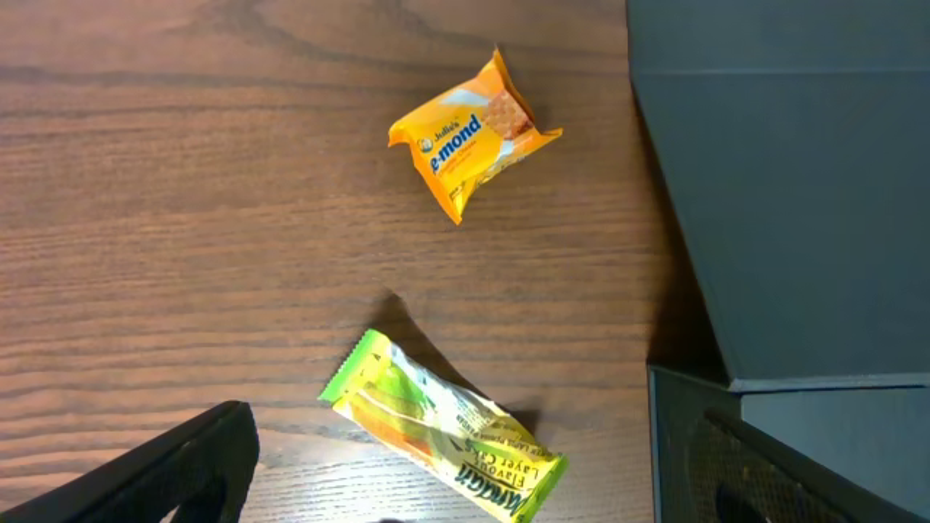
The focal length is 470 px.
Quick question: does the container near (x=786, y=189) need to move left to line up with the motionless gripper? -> Yes.
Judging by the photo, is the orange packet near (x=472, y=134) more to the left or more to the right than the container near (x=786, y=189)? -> Left.
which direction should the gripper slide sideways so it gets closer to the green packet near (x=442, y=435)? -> Left.
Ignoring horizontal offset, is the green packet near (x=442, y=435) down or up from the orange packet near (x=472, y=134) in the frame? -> Down.
